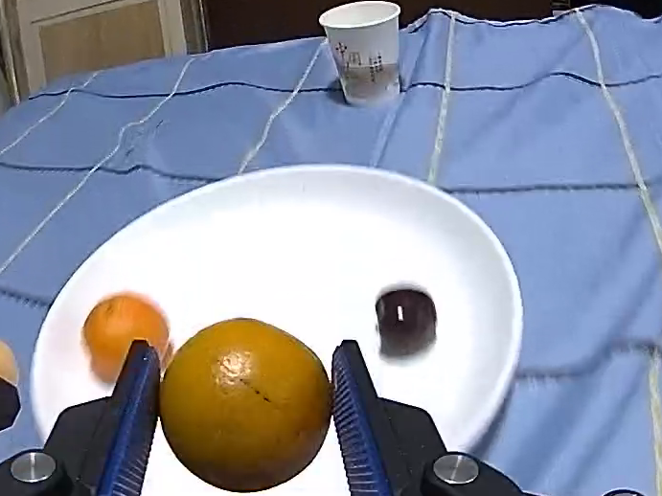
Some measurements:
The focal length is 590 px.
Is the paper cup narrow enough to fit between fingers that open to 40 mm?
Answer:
No
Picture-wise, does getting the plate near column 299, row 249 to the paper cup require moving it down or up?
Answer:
up
